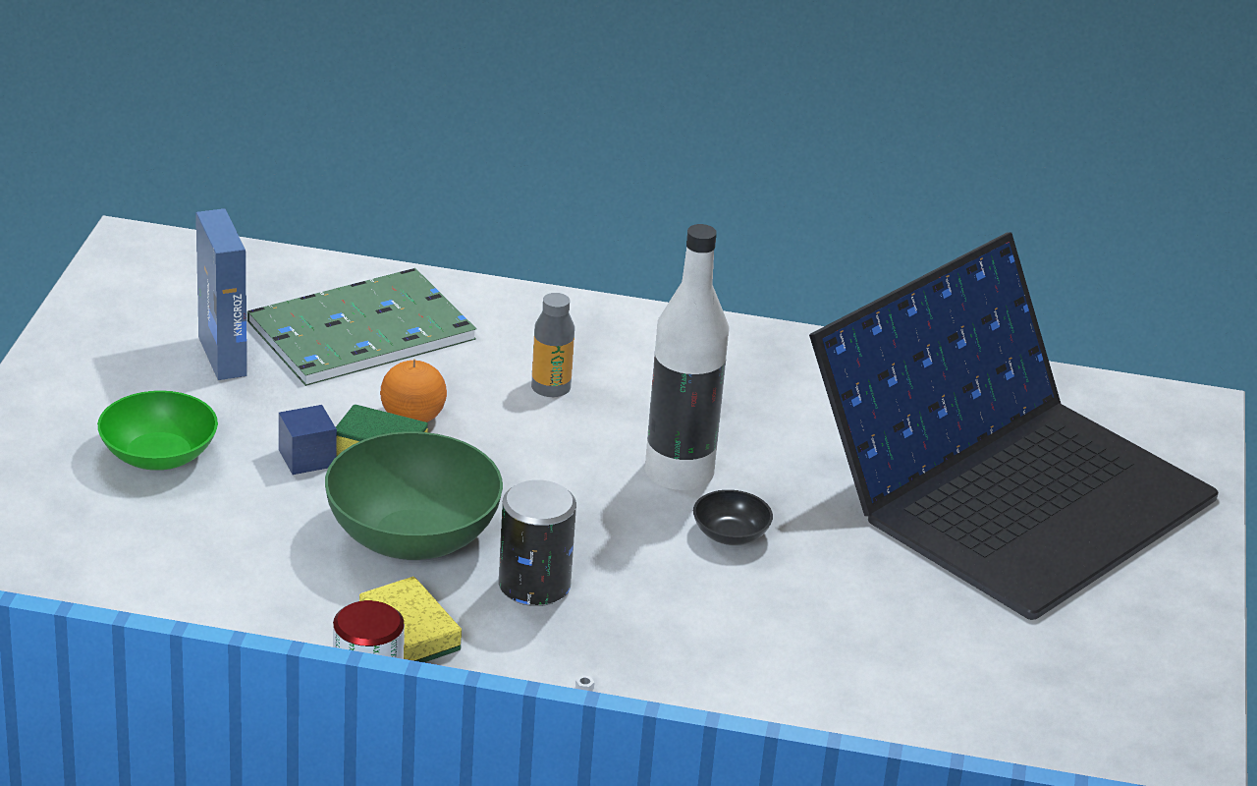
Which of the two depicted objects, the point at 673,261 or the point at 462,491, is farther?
the point at 673,261

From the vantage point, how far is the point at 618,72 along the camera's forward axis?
5.241 m

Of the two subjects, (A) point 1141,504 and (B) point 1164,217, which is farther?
(B) point 1164,217

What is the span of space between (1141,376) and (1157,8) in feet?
8.372

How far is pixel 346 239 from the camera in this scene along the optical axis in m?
4.669

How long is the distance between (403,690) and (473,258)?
2278 millimetres

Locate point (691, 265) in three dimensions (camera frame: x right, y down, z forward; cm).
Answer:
(6.5, -13.1, 286.7)

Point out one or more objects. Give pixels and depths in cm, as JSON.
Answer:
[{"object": "can", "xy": [536, 542], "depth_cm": 276.0}, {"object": "sponge", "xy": [420, 619], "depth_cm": 273.6}]

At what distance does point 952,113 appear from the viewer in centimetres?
519.3

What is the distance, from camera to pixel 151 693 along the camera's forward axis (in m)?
2.474

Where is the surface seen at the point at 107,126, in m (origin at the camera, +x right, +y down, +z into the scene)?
(-0.925, -0.474, 4.936)

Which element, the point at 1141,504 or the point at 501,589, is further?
the point at 1141,504

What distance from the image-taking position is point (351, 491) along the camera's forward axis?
9.534ft

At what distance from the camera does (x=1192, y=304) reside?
15.347 feet

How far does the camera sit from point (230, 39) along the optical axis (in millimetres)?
5245

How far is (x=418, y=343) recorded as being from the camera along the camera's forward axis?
10.409 ft

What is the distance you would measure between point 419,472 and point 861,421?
472 millimetres

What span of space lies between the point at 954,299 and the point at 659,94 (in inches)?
86.07
